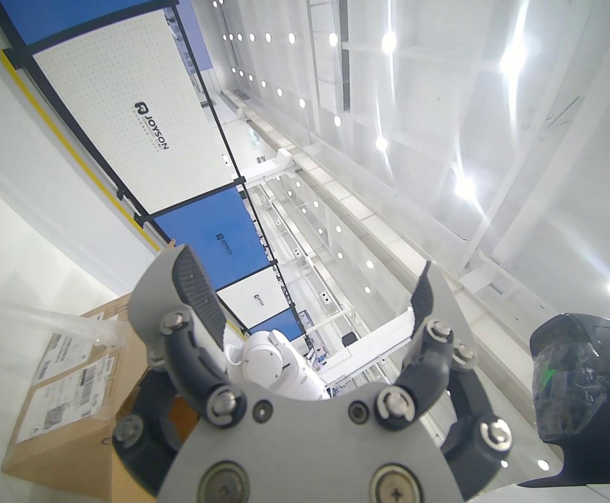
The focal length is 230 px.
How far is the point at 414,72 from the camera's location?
411.1cm

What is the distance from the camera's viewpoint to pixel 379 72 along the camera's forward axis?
461.9 cm

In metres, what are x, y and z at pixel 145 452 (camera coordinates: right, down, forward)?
(-0.048, 0.058, 0.061)

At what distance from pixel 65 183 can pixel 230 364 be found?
2000 millimetres

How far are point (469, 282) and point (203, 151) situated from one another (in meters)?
5.397

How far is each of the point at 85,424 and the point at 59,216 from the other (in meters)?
1.773

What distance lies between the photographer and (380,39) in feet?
13.860

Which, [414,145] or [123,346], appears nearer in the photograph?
[123,346]

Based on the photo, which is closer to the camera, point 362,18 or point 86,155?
point 86,155

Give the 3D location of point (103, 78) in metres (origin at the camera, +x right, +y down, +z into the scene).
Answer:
(-1.584, -1.319, 1.584)

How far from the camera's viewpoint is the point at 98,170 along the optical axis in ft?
6.420

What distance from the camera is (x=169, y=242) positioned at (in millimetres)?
2661

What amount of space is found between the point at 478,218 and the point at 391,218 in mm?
2089

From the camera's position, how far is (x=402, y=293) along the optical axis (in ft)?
20.333

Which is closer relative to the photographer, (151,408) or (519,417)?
(151,408)

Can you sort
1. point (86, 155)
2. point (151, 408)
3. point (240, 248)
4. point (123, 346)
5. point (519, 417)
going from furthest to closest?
point (519, 417)
point (240, 248)
point (86, 155)
point (123, 346)
point (151, 408)

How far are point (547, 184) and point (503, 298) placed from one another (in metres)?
2.434

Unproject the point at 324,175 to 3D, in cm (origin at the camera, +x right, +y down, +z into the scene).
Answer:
(46.2, -250.5, 745.8)

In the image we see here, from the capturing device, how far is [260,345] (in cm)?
43.5

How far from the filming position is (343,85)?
543.4cm

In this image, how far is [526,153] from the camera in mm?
3322

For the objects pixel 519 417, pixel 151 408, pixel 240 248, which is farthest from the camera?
pixel 519 417

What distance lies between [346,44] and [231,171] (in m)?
4.663
